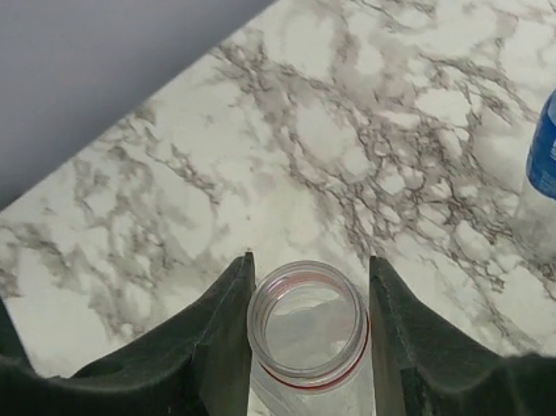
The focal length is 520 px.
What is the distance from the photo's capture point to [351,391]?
0.146 m

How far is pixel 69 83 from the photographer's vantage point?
59.2 cm

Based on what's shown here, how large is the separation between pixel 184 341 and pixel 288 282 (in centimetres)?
5.1

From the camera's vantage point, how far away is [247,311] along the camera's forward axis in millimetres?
127

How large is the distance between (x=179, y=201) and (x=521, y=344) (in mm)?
344

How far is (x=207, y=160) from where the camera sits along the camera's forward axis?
54.8cm

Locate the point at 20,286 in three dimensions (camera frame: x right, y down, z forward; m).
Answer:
(-0.257, 0.079, 0.547)

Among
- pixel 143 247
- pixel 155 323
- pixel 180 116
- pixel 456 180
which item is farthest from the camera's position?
pixel 180 116

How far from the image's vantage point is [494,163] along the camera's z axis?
444 mm

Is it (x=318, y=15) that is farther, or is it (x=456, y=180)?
(x=318, y=15)

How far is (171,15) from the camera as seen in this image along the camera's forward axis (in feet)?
2.000

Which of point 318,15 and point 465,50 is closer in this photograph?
point 465,50

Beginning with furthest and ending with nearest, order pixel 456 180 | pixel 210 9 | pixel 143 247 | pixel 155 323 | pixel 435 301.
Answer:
pixel 210 9 > pixel 143 247 > pixel 155 323 > pixel 456 180 > pixel 435 301

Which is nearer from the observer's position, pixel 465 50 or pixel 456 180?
pixel 456 180

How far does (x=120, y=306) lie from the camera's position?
50.0cm

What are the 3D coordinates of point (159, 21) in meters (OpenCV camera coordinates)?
(-0.134, -0.214, 0.606)

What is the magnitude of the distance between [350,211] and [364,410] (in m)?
0.316

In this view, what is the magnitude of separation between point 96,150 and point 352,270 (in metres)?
0.335

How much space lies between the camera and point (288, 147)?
52.4 cm

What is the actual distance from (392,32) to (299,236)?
25.5cm

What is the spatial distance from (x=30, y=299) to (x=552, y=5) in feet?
1.995

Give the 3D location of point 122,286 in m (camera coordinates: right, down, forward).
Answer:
(-0.146, 0.075, 0.509)

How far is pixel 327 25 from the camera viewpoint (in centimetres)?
58.6
